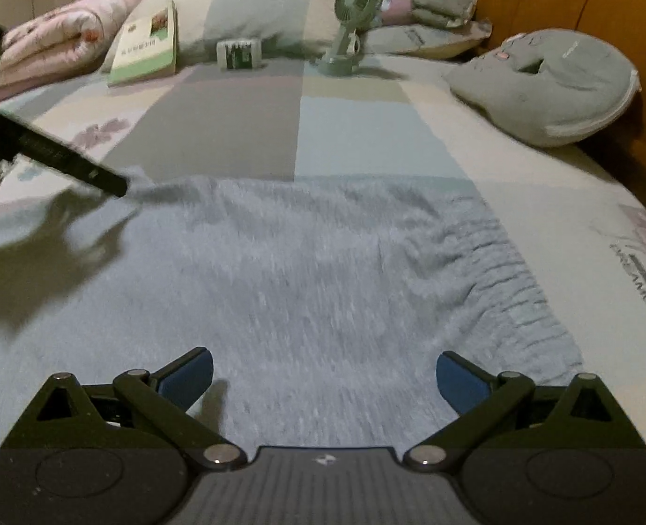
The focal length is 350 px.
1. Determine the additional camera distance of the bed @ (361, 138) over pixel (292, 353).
8.5 in
